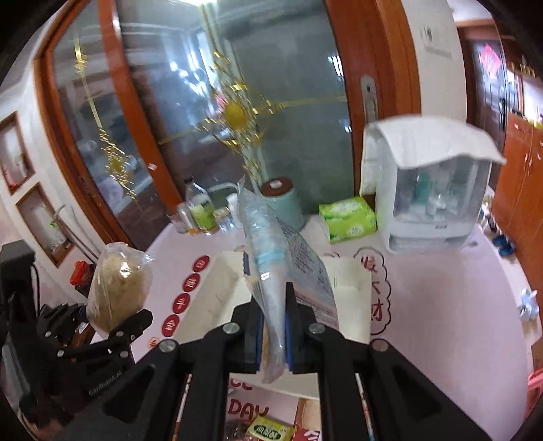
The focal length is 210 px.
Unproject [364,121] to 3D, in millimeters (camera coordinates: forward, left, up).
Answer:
(426, -230, 280)

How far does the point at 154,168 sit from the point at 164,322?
0.52 metres

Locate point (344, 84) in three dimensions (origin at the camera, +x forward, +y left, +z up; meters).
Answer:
(0.386, -0.175, 0.361)

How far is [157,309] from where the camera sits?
46.9cm

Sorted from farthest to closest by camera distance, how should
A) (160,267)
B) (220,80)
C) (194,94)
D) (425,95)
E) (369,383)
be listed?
1. (160,267)
2. (194,94)
3. (220,80)
4. (425,95)
5. (369,383)

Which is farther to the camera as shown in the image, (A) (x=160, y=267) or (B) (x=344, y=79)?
(A) (x=160, y=267)

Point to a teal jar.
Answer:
[283, 200]

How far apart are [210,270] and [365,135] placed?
17.58 inches

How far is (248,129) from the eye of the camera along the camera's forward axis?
0.51m

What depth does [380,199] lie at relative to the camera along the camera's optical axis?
429mm

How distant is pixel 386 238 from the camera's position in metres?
0.41

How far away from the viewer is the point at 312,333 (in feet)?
0.24

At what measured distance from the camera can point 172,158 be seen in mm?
617

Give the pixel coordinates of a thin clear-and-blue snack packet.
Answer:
[272, 258]

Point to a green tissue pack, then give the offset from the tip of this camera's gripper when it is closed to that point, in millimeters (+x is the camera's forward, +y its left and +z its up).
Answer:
(348,217), offset (348, -183, 75)

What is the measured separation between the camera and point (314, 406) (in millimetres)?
236

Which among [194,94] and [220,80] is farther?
[194,94]

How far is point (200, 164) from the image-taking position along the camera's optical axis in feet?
2.03

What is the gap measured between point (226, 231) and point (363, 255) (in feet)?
1.37

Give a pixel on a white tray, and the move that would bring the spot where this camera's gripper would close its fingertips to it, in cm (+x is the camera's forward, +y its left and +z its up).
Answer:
[221, 292], offset (31.1, 11.5, -9.4)

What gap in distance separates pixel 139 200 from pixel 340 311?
943mm
